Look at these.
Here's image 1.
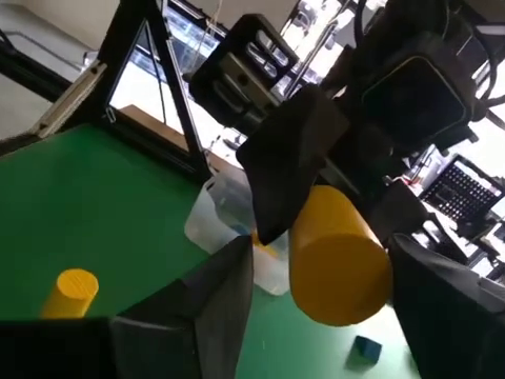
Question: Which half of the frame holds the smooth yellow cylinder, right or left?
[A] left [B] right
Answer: [B]

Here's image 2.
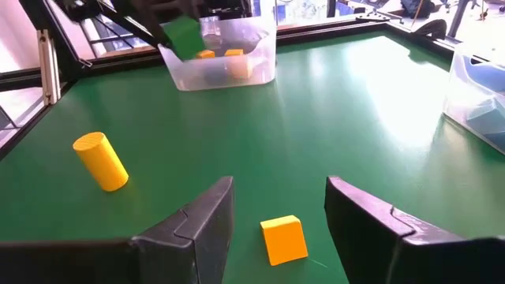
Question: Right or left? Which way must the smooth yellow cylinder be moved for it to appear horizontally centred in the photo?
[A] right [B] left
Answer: [A]

